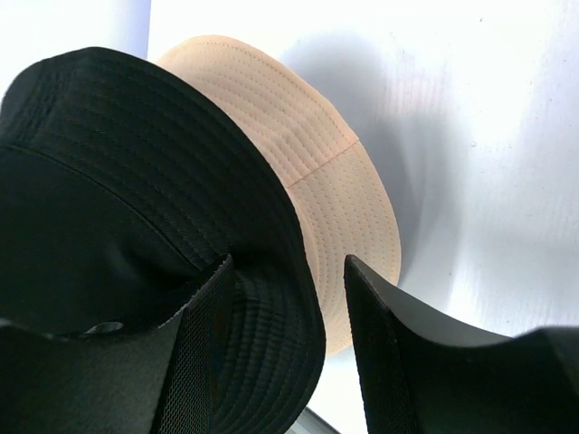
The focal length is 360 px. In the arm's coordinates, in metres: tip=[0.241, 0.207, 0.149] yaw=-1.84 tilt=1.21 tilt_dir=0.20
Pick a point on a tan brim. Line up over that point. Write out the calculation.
Tan brim: pixel (339, 181)
Where the gripper would land: (298, 258)
Error right in the picture ≈ -0.018 m, after correcting for the viewing angle (in raw pixels, the point is right of the landing spot)
Error up in the picture ≈ 0.042 m
Picture right, in the arm's axes = (cos(yaw), sin(yaw)) = (cos(-1.84), sin(-1.84)) = (-0.266, -0.964)
Picture up, in the arm's axes = (-sin(yaw), cos(yaw)) = (0.964, -0.266)
Move = error right · picture right + error up · picture up = -0.018 · (-0.266, -0.964) + 0.042 · (0.964, -0.266) = (0.045, 0.006) m
Target = tip + move = (0.241, 0.207) + (0.045, 0.006) = (0.286, 0.213) m
Distance to move = √(0.045² + 0.006²) = 0.045 m
Lined up before moving (within 0.02 m)? 0.045 ≥ 0.02, so no
